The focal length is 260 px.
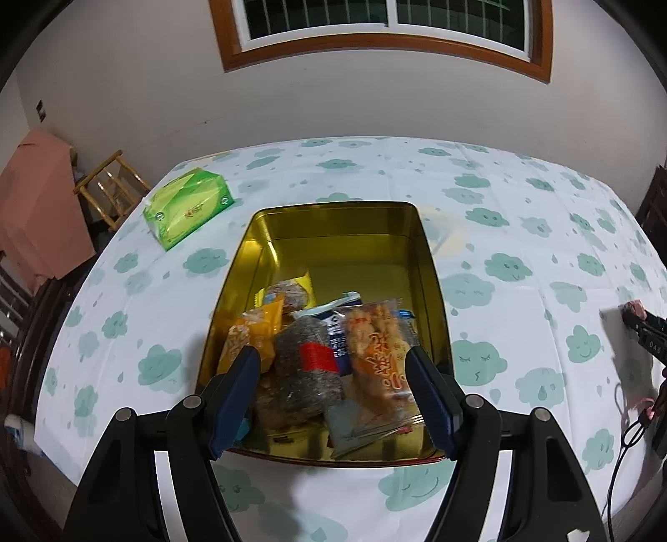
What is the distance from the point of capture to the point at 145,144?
42.02 inches

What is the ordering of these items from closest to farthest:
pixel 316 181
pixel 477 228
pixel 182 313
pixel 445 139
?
pixel 182 313
pixel 477 228
pixel 316 181
pixel 445 139

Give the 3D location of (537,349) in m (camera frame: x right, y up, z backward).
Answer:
(0.199, -0.064, -0.185)

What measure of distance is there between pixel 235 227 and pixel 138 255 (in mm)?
188

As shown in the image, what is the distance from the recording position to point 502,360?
0.611 feet

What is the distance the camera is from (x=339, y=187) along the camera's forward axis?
365 mm

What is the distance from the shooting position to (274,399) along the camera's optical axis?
17.2 centimetres

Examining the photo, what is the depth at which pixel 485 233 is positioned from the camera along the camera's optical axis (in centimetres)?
28.1

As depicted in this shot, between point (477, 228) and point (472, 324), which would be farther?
point (477, 228)

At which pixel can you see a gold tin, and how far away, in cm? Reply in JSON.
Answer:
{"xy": [333, 207], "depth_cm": 26.2}

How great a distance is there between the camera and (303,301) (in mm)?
224

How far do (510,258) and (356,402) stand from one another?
0.245 metres

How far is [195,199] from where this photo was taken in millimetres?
322

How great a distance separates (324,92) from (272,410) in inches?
46.35

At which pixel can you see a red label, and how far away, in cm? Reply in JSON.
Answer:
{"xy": [308, 367], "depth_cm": 15.0}

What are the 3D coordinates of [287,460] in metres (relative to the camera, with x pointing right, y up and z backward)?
(-0.027, -0.105, -0.124)

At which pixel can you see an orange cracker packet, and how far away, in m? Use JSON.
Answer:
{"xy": [375, 354], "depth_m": 0.159}

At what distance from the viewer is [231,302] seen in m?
0.212

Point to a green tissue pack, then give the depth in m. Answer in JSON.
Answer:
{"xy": [187, 208], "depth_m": 0.318}

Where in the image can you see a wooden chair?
(112, 187)

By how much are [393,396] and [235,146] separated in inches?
53.15
